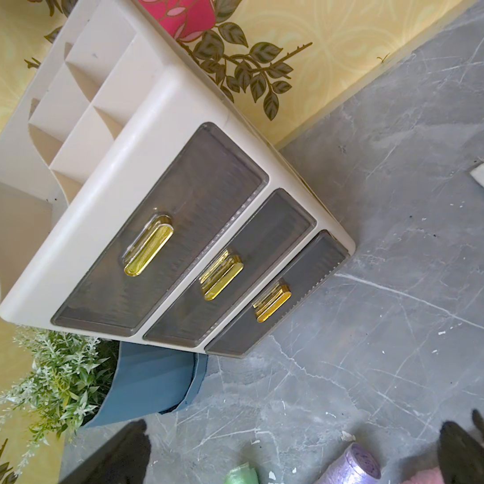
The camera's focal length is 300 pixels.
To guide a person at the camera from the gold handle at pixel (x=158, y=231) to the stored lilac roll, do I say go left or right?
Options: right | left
right
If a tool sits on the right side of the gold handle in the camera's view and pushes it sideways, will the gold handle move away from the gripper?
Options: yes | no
yes
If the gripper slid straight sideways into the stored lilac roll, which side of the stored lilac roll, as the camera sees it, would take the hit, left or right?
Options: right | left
left
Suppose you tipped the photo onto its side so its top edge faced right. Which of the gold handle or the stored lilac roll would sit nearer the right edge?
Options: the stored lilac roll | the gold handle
the gold handle
